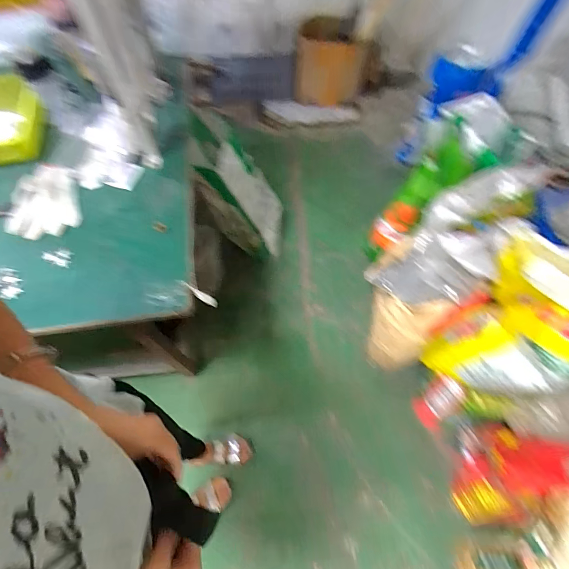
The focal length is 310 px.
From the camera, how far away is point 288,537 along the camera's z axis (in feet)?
3.378

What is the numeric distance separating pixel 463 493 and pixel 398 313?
2.022 feet

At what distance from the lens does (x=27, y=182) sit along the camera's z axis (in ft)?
2.387

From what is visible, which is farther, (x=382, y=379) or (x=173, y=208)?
(x=382, y=379)

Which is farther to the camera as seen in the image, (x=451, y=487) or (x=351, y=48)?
(x=351, y=48)

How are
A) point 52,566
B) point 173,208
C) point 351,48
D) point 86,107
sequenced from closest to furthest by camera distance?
point 52,566
point 173,208
point 86,107
point 351,48

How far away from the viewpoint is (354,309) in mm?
1316

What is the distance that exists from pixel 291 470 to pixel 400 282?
0.792 metres

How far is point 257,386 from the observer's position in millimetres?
1248

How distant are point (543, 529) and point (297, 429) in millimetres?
737

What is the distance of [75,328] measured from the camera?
0.579 m

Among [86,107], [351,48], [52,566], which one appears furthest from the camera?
[351,48]

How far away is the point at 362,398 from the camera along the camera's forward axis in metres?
1.229

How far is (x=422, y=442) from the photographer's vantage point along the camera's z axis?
1135 millimetres

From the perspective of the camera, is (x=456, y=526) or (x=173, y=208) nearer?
(x=173, y=208)

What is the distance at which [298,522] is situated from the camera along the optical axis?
3.458 ft

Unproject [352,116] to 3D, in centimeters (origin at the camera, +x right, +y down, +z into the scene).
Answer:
(40.9, -99.7, 187.2)

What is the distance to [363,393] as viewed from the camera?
1234 mm

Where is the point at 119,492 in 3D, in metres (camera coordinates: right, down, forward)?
(-0.137, 0.172, 0.256)

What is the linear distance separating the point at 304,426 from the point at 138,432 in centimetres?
100.6

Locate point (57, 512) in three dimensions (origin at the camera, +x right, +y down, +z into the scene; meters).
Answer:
(-0.141, 0.142, 0.192)

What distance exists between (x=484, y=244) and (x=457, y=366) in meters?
0.376

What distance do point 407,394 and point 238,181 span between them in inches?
40.48
